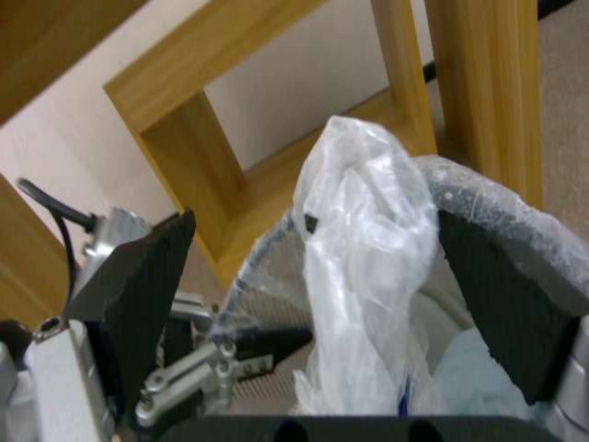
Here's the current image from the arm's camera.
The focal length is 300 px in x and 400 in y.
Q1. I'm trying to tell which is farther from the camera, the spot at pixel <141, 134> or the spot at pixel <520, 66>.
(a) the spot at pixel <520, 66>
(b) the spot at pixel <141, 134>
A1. (b) the spot at pixel <141, 134>

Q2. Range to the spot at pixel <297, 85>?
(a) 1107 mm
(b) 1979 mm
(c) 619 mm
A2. (a) 1107 mm

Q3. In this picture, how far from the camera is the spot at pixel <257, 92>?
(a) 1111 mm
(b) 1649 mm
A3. (a) 1111 mm

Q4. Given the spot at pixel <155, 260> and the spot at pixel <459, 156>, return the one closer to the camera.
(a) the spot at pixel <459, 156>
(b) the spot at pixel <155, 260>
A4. (b) the spot at pixel <155, 260>

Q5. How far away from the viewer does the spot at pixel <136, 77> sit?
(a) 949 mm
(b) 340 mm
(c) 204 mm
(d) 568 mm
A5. (d) 568 mm

